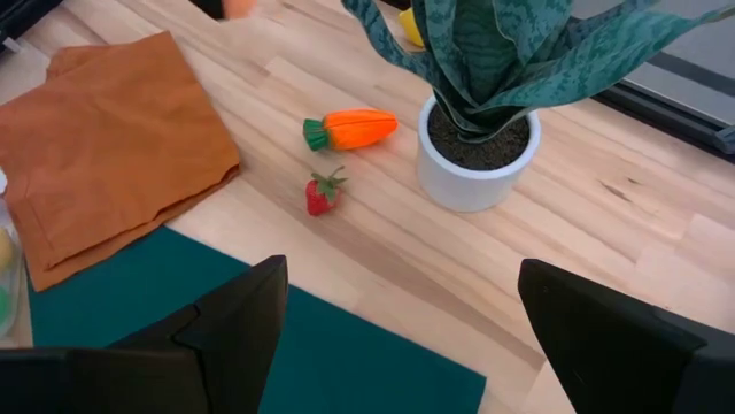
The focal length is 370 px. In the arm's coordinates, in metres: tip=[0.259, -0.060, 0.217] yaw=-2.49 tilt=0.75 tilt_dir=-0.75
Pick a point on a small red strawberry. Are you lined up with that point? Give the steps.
Small red strawberry: pixel (323, 188)
Where the gripper would land if lowered vertically: (416, 330)
Offset right in the image ≈ -0.079 m
Offset up in the image ≈ 0.123 m
Image right, in the arm's axes = (cos(yaw), sin(yaw)) = (cos(-2.49), sin(-2.49)) = (-0.795, -0.606)
Image up, in the arm's axes = (-sin(yaw), cos(yaw)) = (0.606, -0.795)
Move = offset right × image right + offset up × image up = -0.079 × (-0.795, -0.606) + 0.123 × (0.606, -0.795) = (0.137, -0.050) m
Goal = tip + move = (0.259, -0.060) + (0.137, -0.050) = (0.396, -0.110) m
Distance to move = √(0.137² + (-0.050)²) = 0.146 m
Lined up (within 0.02 m)? 0.146 ≥ 0.02, so no
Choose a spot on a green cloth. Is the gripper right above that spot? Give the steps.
Green cloth: pixel (348, 368)
Where the gripper would land if lowered vertically: (416, 330)
Offset right in the image ≈ -0.057 m
Offset up in the image ≈ -0.031 m
Image right, in the arm's axes = (cos(yaw), sin(yaw)) = (cos(-2.49), sin(-2.49)) = (-0.795, -0.606)
Image up, in the arm's axes = (-sin(yaw), cos(yaw)) = (0.606, -0.795)
Move = offset right × image right + offset up × image up = -0.057 × (-0.795, -0.606) + (-0.031) × (0.606, -0.795) = (0.027, 0.059) m
Goal = tip + move = (0.259, -0.060) + (0.027, 0.059) = (0.286, -0.001) m
Distance to move = √(0.027² + 0.059²) = 0.065 m
Lined up (within 0.02 m)? 0.065 ≥ 0.02, so no
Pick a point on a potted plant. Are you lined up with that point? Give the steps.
Potted plant: pixel (513, 59)
Where the gripper would land if lowered vertically: (416, 330)
Offset right in the image ≈ 0.067 m
Offset up in the image ≈ 0.142 m
Image right, in the arm's axes = (cos(yaw), sin(yaw)) = (cos(-2.49), sin(-2.49)) = (-0.795, -0.606)
Image up, in the arm's axes = (-sin(yaw), cos(yaw)) = (0.606, -0.795)
Move = offset right × image right + offset up × image up = 0.067 × (-0.795, -0.606) + 0.142 × (0.606, -0.795) = (0.033, -0.153) m
Goal = tip + move = (0.259, -0.060) + (0.033, -0.153) = (0.292, -0.213) m
Distance to move = √(0.033² + (-0.153)²) = 0.157 m
Lined up (within 0.02 m)? 0.157 ≥ 0.02, so no
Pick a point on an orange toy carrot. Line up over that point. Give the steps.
Orange toy carrot: pixel (348, 130)
Where the gripper would land if lowered vertically: (416, 330)
Offset right in the image ≈ -0.056 m
Offset up in the image ≈ 0.181 m
Image right, in the arm's axes = (cos(yaw), sin(yaw)) = (cos(-2.49), sin(-2.49)) = (-0.795, -0.606)
Image up, in the arm's axes = (-sin(yaw), cos(yaw)) = (0.606, -0.795)
Move = offset right × image right + offset up × image up = -0.056 × (-0.795, -0.606) + 0.181 × (0.606, -0.795) = (0.154, -0.110) m
Goal = tip + move = (0.259, -0.060) + (0.154, -0.110) = (0.413, -0.170) m
Distance to move = √(0.154² + (-0.110)²) = 0.189 m
Lined up before the move (within 0.02 m)? 0.189 ≥ 0.02, so no
